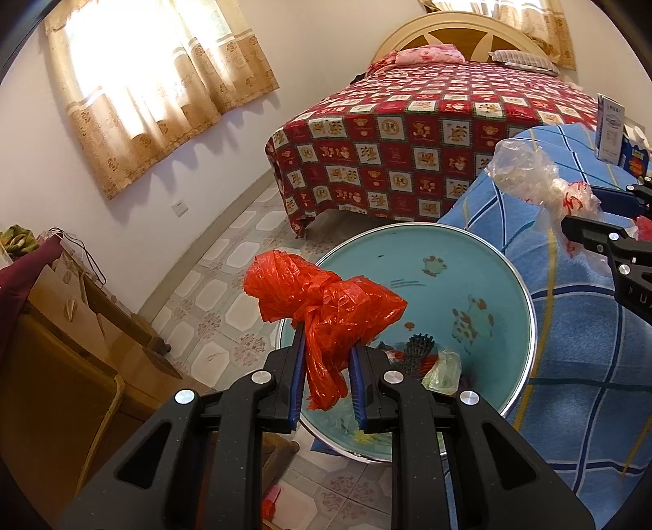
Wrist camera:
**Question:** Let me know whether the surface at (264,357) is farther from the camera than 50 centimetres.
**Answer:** Yes

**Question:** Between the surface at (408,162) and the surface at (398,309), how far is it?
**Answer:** 72.9 centimetres

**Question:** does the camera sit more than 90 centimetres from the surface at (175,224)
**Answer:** Yes

